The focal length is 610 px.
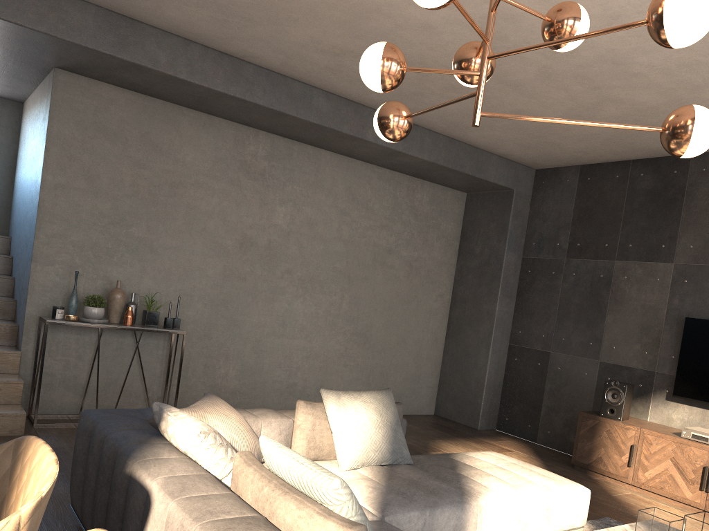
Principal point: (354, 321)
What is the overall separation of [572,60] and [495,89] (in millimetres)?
792

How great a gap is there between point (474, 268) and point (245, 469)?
18.0 ft

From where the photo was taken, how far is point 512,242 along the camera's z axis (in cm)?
694

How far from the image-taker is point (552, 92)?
4.62m

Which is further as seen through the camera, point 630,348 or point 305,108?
point 630,348

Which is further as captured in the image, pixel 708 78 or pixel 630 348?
pixel 630 348

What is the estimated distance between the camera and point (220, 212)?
5.66 meters

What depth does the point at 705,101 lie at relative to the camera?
4377 mm

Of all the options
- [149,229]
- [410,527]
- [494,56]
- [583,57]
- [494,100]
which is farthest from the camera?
[149,229]

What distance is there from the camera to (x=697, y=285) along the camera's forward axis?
18.0ft

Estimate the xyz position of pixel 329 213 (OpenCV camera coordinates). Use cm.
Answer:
(-26, -113, 635)

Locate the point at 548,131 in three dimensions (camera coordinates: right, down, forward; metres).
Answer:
(1.76, -1.73, 5.57)

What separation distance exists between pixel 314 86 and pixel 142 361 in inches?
111

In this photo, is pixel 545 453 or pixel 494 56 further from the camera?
pixel 545 453

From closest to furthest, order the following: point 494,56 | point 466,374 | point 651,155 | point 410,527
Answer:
point 494,56 → point 410,527 → point 651,155 → point 466,374

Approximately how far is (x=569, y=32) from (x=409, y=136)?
350cm

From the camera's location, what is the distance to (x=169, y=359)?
216 inches

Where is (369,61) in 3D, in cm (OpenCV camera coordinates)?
(6, -102, 239)

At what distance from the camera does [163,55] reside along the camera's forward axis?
4.48 metres

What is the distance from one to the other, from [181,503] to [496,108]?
4.33 m

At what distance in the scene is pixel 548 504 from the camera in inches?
142

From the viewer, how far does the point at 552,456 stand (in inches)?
242

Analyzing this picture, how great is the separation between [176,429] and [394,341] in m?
4.70
